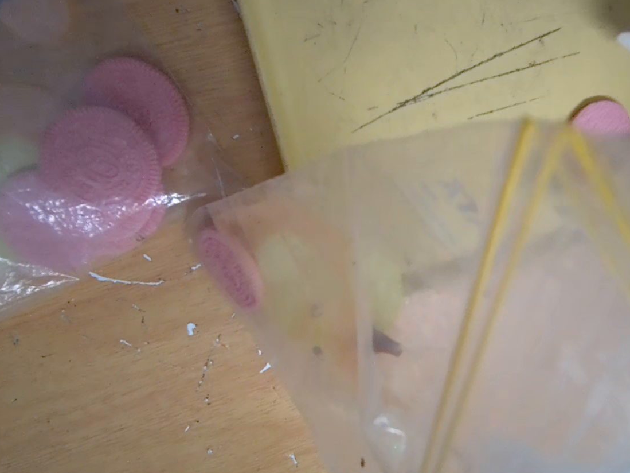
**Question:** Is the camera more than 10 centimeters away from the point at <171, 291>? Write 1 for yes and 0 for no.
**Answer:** 1

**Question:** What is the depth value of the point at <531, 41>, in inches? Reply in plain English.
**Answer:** From the viewpoint of this photo, the point at <531, 41> is 7.4 inches away.

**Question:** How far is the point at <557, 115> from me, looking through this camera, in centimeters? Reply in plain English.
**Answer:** The range from the camera to the point at <557, 115> is 19.6 centimeters.

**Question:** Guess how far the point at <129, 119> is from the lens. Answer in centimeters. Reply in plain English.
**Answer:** The distance between the lens and the point at <129, 119> is 19.3 centimeters.

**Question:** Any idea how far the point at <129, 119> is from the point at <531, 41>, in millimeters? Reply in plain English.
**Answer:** The direct distance between the point at <129, 119> and the point at <531, 41> works out to 195 millimeters.

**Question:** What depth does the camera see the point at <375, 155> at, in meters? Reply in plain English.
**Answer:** The point at <375, 155> has a depth from the camera of 0.199 meters.

